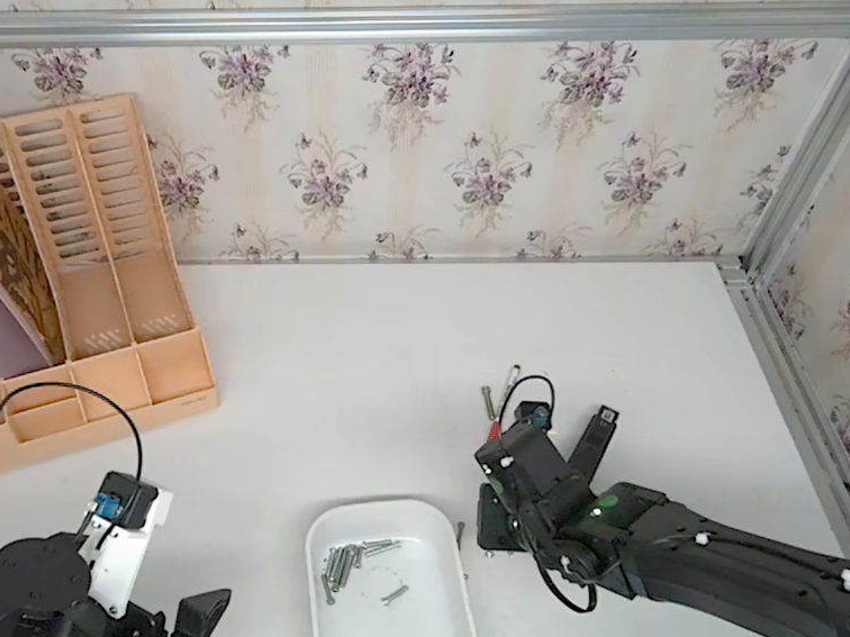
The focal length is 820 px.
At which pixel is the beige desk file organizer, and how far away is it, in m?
(71, 202), 1.112 m
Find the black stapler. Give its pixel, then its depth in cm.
(587, 456), 98.8 cm
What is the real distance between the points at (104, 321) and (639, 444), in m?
0.73
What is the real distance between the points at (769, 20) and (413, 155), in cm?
45.7
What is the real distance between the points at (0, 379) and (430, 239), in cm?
63.6
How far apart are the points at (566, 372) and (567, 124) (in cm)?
33.5
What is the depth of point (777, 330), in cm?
121.3
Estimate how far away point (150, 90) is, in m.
1.06
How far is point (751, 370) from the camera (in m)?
1.11
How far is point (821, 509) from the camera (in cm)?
97.7
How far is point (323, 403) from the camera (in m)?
1.07
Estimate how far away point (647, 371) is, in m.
1.11
